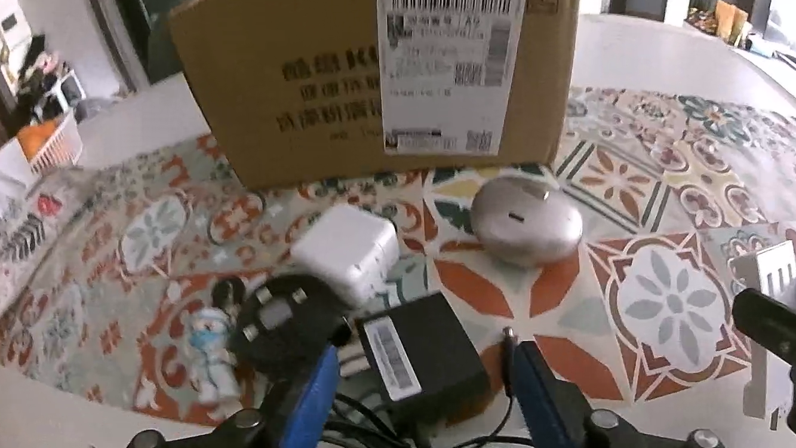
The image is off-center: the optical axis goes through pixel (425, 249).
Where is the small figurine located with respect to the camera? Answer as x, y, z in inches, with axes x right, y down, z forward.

(-4.1, 2.2, 6.1)

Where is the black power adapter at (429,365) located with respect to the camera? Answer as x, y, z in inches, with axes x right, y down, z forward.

(0.1, 1.6, 5.3)

